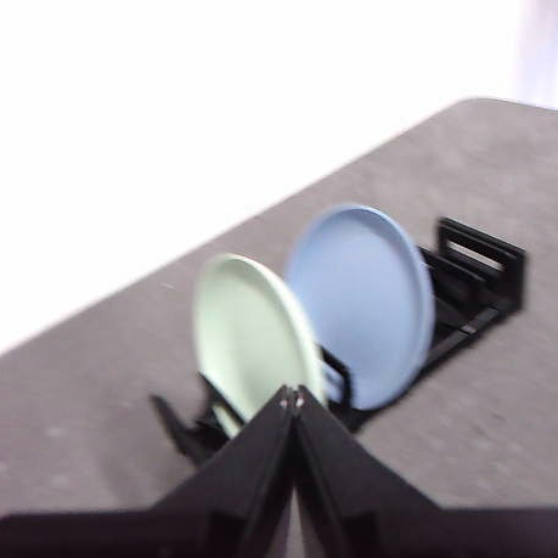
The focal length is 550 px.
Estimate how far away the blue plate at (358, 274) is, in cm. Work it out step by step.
Actual size ≈ 18.8 cm
Edges: (325, 214), (412, 379)
Apparent size = √((412 − 325)² + (379 − 214)²) = 187 px
Depth = focal length × actual size ÷ apparent size = 550 × 18.8 ÷ 187 = 55.3 cm
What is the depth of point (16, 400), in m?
0.68
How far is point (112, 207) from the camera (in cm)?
77.1
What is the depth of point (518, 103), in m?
1.02
